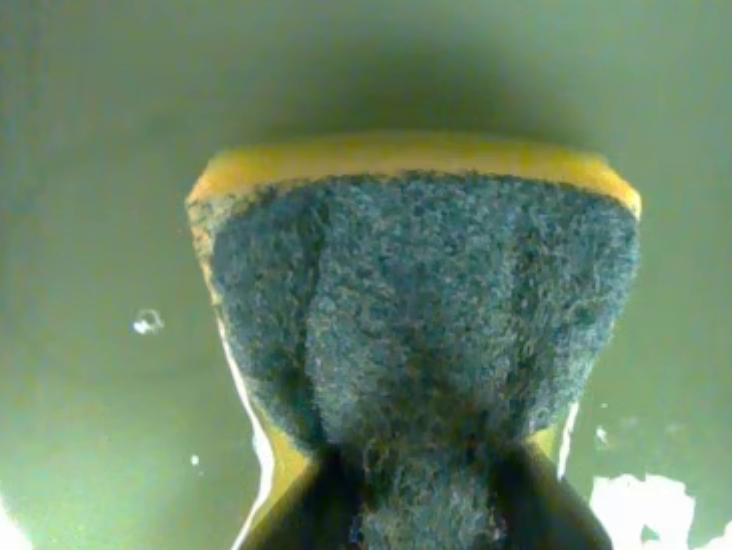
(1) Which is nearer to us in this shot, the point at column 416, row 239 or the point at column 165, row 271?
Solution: point at column 416, row 239
